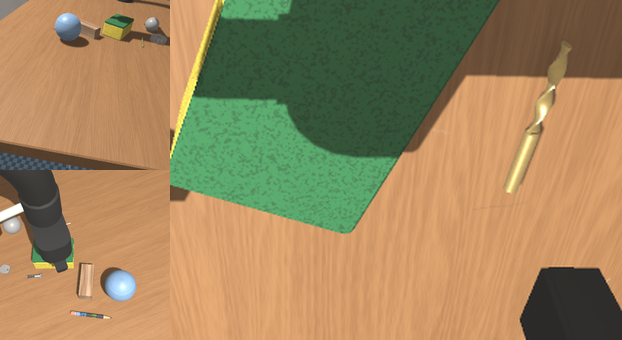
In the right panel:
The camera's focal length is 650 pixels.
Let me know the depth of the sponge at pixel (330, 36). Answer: roughly 15.3 centimeters
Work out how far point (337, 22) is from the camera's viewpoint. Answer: roughly 15.1 centimeters
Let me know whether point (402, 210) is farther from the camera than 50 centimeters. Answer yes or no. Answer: no
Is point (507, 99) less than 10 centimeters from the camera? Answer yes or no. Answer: no
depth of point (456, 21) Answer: roughly 15.5 centimeters
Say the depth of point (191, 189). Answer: roughly 17.6 centimeters
